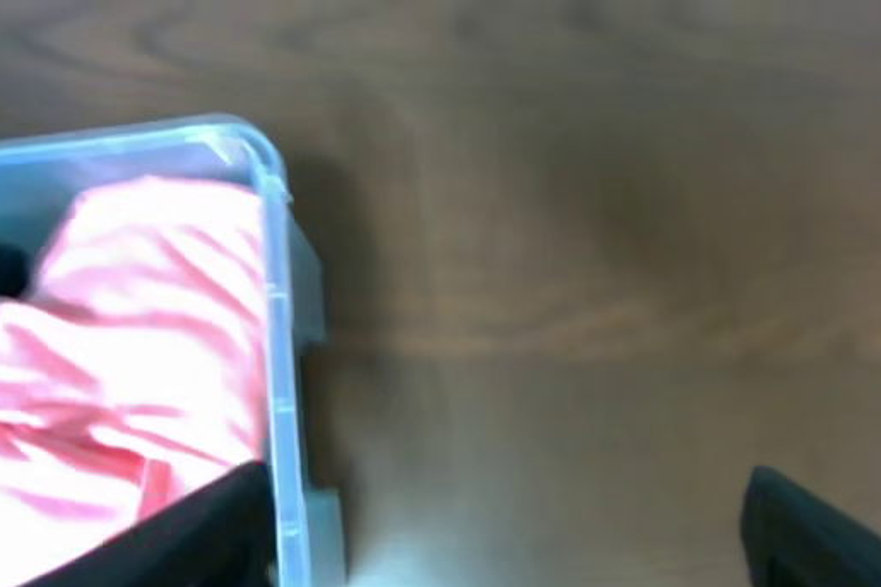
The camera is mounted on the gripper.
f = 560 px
Query: How far would my fingertips travel in a straight line to get to the pink garment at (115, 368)? Report lengths in inches. A rough figure will do. Number only.
Result: 9
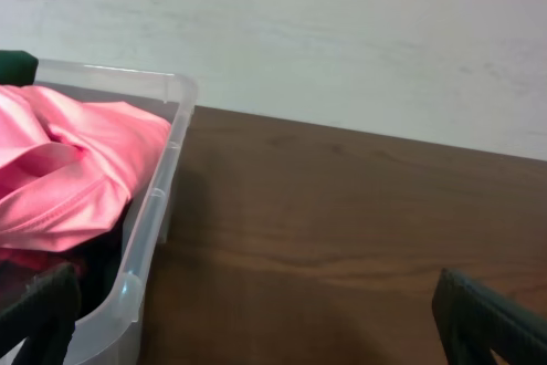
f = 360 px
Query: How far would my fingertips travel in a straight line to get to the pink garment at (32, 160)? Report lengths in inches. A rough figure will do. Number only.
Result: 5
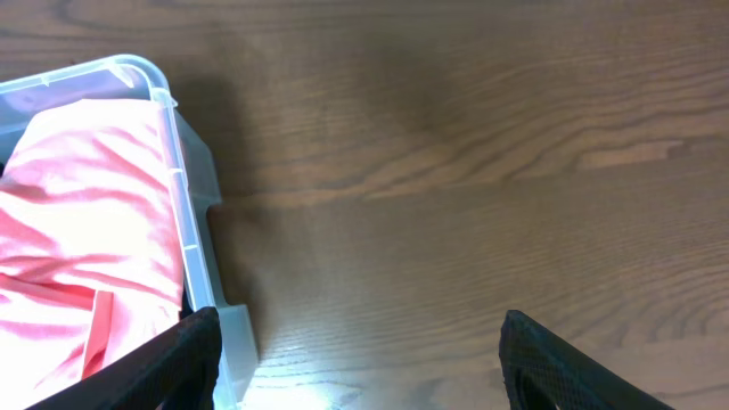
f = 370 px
Query: How far would my fingertips travel in a straight line to get to the pink garment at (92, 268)? Report lengths in inches. A rough figure will do. Number only.
Result: 9
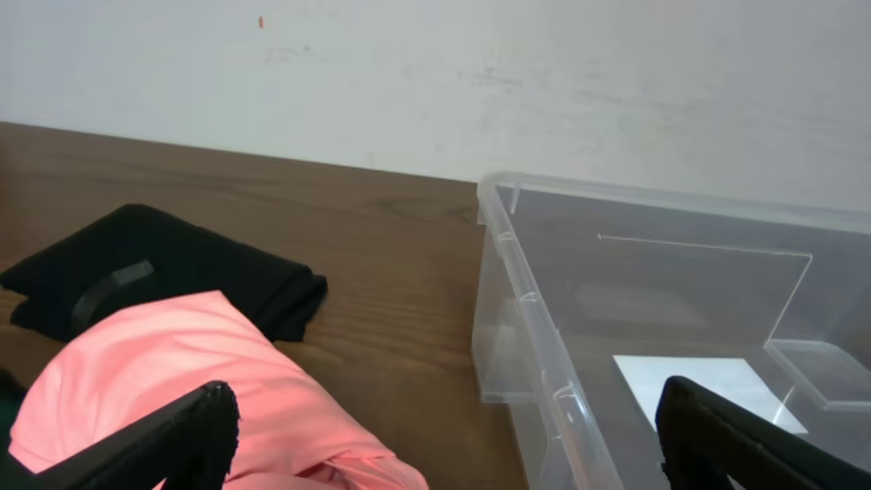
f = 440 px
Query: How far would my fingertips travel in a straight line to get to the pink garment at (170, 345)? Report lengths in inches. A rough figure will do. Number only.
Result: 8
